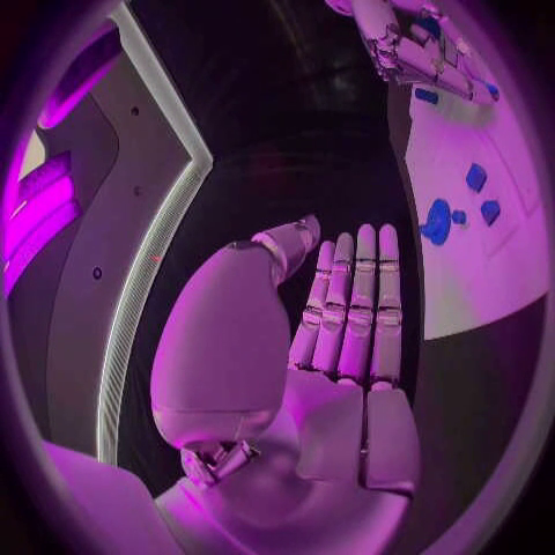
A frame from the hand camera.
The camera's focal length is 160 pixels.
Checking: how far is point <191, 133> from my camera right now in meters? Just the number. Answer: 1.42
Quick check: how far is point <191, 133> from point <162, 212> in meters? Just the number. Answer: 0.90
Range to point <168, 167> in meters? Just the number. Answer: 1.32
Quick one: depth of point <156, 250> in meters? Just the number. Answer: 1.22
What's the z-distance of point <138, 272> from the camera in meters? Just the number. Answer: 1.10
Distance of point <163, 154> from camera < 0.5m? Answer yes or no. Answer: no
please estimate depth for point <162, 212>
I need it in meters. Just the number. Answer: 1.27
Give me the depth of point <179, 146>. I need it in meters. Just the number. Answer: 1.37
